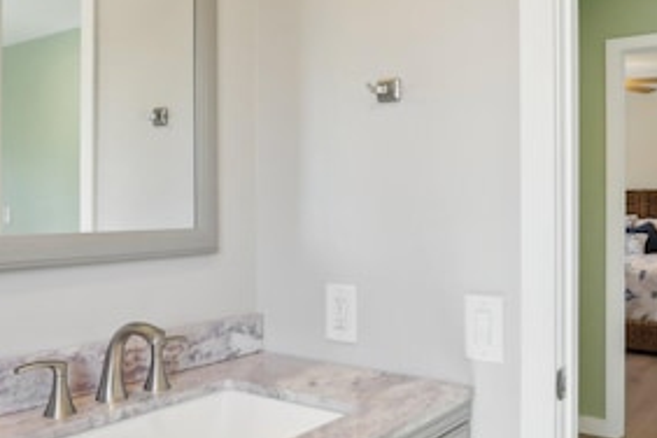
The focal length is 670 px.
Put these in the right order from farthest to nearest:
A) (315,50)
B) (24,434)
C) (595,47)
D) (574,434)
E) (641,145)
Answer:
(641,145) > (595,47) > (315,50) > (574,434) > (24,434)

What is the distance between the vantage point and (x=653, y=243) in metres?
6.42

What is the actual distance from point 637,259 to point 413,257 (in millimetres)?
4933

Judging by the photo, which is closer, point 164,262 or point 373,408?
point 373,408

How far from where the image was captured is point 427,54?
1386 millimetres

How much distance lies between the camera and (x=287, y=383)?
1.38m

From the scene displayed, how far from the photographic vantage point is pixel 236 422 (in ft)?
4.54

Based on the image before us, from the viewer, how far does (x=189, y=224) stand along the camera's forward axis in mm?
1512

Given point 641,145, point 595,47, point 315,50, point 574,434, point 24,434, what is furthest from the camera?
point 641,145

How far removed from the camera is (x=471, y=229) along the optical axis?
134 cm

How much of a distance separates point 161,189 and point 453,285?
66 centimetres

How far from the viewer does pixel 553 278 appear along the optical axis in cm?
123

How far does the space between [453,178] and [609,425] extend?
2821mm

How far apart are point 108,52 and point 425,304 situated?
2.75 ft

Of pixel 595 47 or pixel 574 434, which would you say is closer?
pixel 574 434

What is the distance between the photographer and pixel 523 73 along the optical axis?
125 centimetres

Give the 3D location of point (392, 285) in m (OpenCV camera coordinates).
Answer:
(0.14, 0.14, 1.45)

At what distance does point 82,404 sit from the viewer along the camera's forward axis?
48.8 inches

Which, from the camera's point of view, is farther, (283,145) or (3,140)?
(283,145)

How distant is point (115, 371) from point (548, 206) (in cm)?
85

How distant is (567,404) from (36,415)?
0.97 m

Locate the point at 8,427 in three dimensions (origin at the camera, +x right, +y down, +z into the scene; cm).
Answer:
(-52, 34, 112)

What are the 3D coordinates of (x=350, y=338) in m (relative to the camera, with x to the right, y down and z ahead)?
(0.05, 0.27, 1.51)
